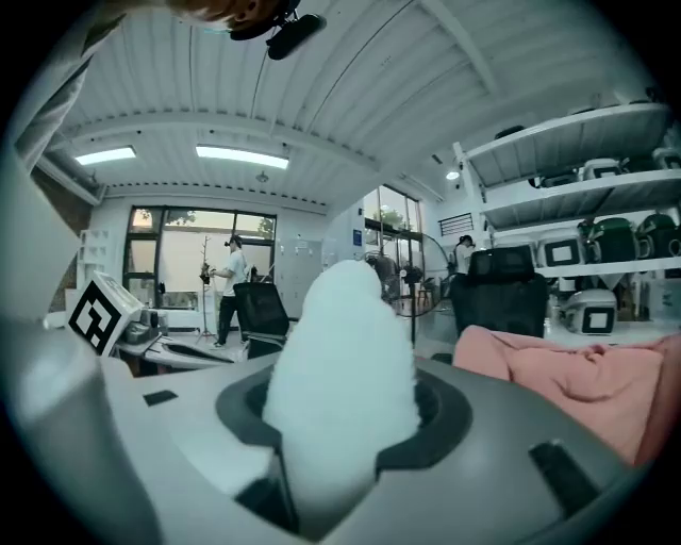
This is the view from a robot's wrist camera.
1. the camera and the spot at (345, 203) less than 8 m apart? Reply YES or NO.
YES
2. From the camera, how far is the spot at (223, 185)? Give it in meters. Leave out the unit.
2.79
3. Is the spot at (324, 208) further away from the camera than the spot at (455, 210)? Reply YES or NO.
NO
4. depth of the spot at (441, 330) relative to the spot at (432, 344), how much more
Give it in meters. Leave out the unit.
0.32
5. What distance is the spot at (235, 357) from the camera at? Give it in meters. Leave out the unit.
1.76
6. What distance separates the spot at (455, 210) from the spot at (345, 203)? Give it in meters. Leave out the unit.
6.04
